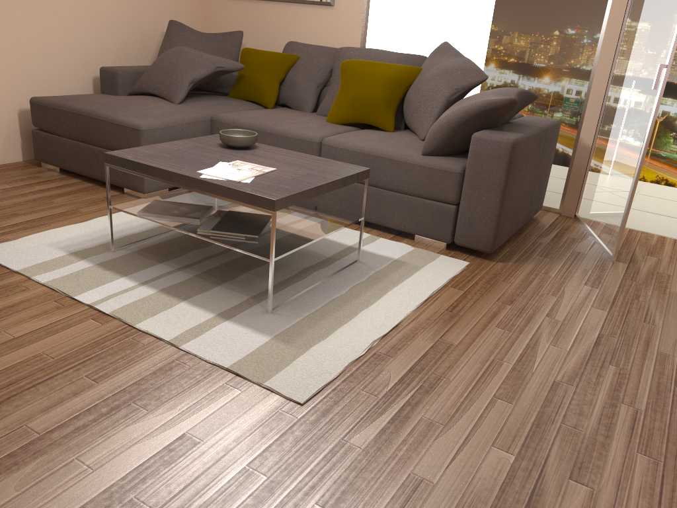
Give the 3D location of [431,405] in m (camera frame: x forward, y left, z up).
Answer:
(2.19, -0.35, -0.56)

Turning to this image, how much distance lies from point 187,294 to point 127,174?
1.67m

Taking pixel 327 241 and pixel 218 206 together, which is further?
pixel 327 241

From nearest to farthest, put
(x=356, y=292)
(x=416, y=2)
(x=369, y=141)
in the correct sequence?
(x=356, y=292), (x=369, y=141), (x=416, y=2)

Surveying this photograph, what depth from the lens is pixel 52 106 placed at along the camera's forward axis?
4.35 m

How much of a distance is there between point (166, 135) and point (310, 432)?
9.11ft

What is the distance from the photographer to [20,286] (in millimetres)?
2779

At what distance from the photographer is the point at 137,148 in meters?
3.17

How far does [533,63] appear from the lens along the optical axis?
452cm

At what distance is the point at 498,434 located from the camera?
206 cm

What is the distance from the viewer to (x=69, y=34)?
4.86m

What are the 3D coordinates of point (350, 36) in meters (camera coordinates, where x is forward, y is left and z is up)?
(5.22, -0.11, 1.94)

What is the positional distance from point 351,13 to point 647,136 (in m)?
2.79

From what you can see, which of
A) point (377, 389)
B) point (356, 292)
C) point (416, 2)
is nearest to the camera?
point (377, 389)

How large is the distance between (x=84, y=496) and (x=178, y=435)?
340 millimetres

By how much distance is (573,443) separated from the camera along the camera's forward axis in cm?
205

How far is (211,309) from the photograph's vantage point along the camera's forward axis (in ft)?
8.92

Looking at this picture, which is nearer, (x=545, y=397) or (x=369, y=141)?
(x=545, y=397)

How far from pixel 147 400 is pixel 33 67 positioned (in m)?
3.72

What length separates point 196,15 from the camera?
5.96 metres

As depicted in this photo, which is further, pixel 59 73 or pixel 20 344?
pixel 59 73

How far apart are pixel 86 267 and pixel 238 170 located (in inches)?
37.1

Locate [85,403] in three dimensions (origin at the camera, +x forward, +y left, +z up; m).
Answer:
(2.03, 0.87, -0.52)
